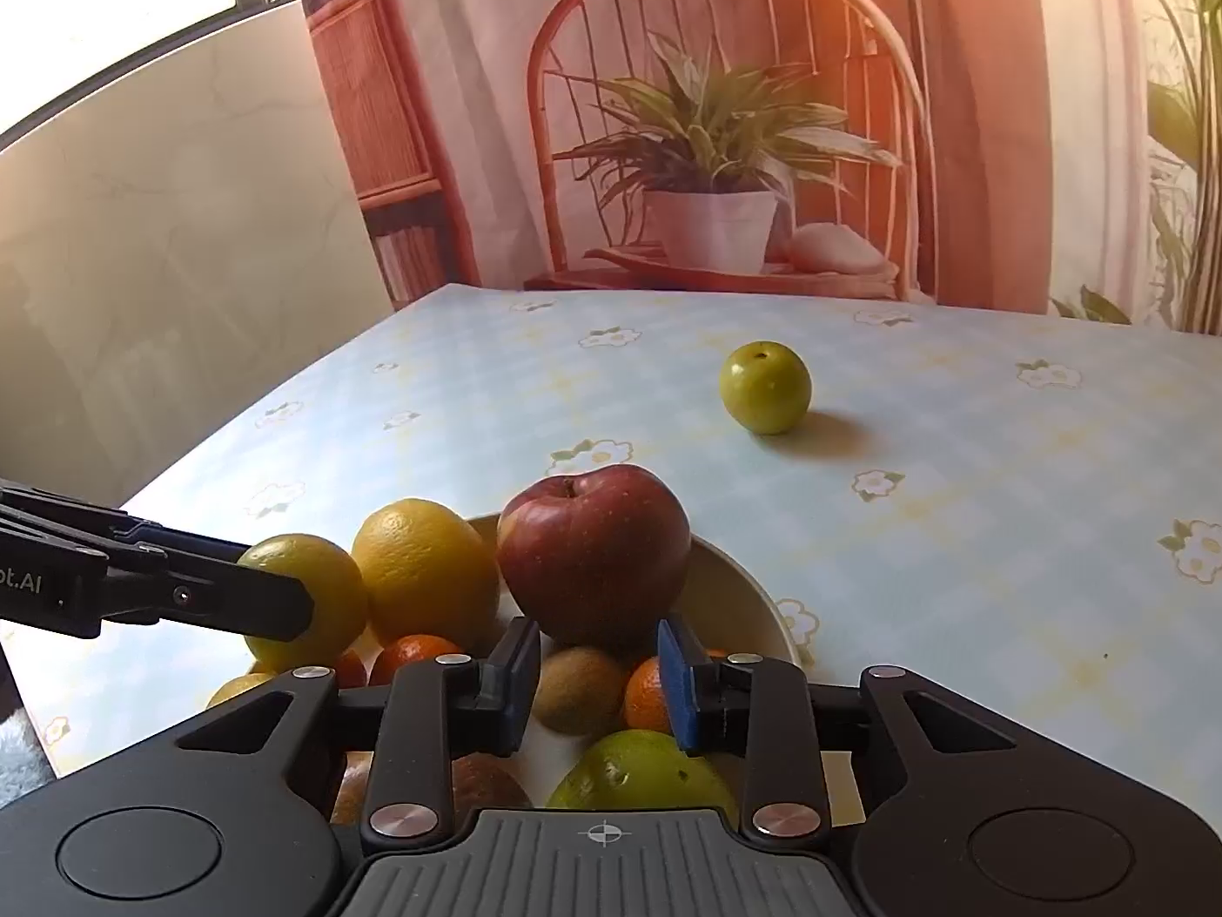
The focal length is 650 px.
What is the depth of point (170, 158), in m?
0.81
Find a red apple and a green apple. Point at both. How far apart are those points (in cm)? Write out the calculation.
Red apple: at (590, 550), depth ≈ 19.3 cm
Green apple: at (764, 381), depth ≈ 30.8 cm
Offset in the image plane ≈ 10.8 cm
Depth offset = 30.8 - 19.3 = 11.5 cm
Total distance = sqrt(offset in the image plane^2 + depth offset^2) = sqrt(10.8^2 + 11.5^2) = 15.8 cm
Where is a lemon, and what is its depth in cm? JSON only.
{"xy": [324, 566], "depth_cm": 18.7}
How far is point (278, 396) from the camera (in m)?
0.54
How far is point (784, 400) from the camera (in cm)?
30.7
